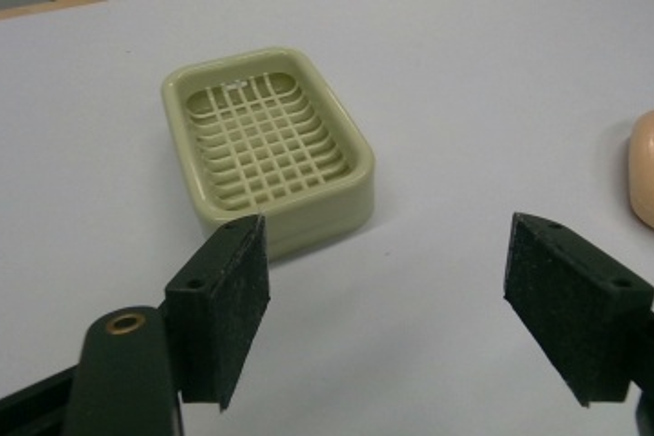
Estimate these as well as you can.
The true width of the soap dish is 8 centimeters.
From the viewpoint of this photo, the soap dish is 21 centimeters away.
